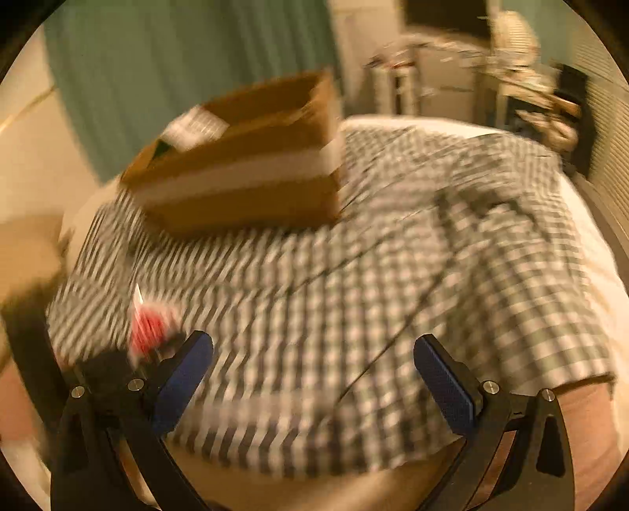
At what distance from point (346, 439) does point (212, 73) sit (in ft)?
7.04

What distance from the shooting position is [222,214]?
0.876 ft

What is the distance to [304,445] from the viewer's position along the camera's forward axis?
0.15 meters

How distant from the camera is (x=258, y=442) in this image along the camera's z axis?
0.15 m

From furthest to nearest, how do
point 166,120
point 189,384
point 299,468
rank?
1. point 166,120
2. point 299,468
3. point 189,384

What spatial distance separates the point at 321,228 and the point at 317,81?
25.0 centimetres

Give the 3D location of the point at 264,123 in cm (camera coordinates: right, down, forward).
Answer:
(-4.2, -11.9, 17.8)

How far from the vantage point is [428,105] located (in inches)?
49.31

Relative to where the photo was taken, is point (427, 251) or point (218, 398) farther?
point (427, 251)

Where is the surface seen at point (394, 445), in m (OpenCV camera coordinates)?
(0.059, 0.134, 0.135)

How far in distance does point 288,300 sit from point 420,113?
5.561ft

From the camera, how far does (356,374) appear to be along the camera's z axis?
18.2 cm

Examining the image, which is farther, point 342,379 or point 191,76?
point 191,76

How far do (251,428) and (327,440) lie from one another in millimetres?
65

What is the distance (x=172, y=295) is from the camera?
0.28 m

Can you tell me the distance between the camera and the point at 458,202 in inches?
9.68

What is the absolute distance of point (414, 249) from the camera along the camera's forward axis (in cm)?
24.9
